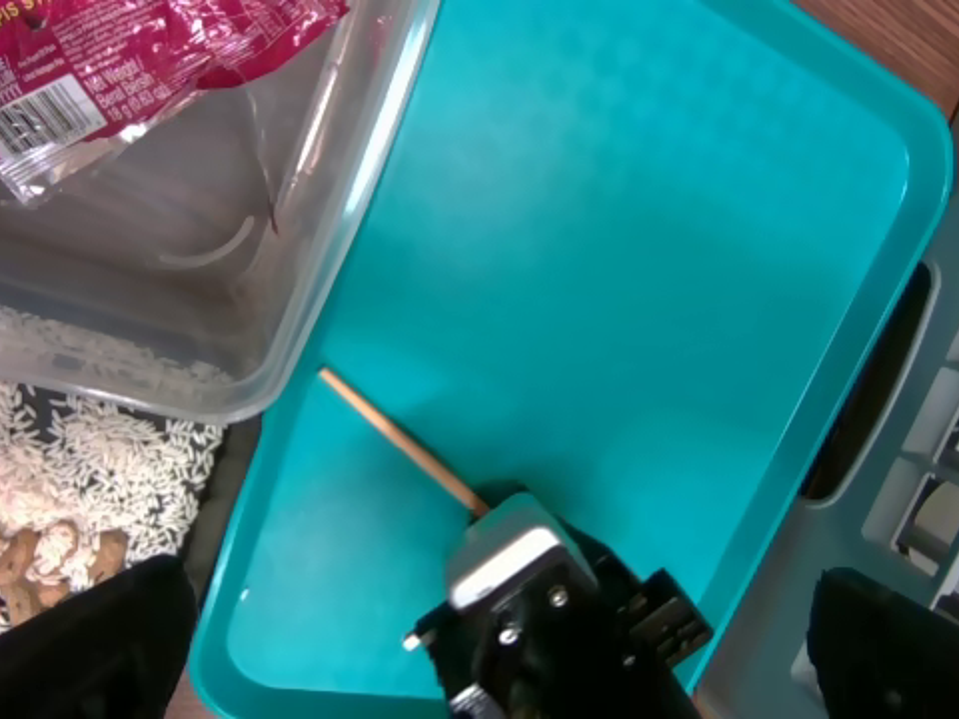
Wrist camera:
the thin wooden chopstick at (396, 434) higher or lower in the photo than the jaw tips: Higher.
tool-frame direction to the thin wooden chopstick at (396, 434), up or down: Down.
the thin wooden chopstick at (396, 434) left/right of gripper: Left.
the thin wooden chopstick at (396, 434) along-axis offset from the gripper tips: 19.0 centimeters.
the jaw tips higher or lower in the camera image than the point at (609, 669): Higher.
